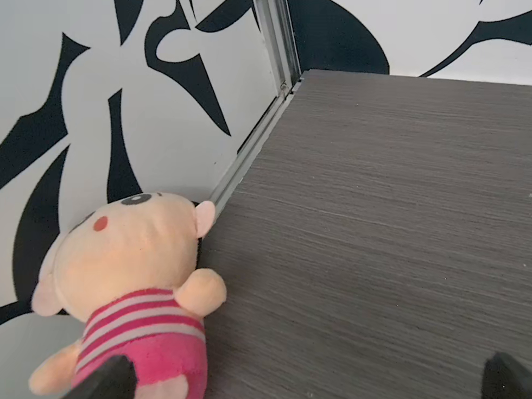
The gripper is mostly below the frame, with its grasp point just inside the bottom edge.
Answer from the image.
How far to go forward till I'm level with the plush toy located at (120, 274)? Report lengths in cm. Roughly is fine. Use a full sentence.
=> Ignoring sideways offset, the plush toy located at (120, 274) is ahead of the fingertips along the gripper's axis by 13 centimetres.
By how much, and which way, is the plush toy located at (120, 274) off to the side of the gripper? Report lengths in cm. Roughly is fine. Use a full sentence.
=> To line the gripper up with the plush toy located at (120, 274), it needs to move 12 centimetres left.
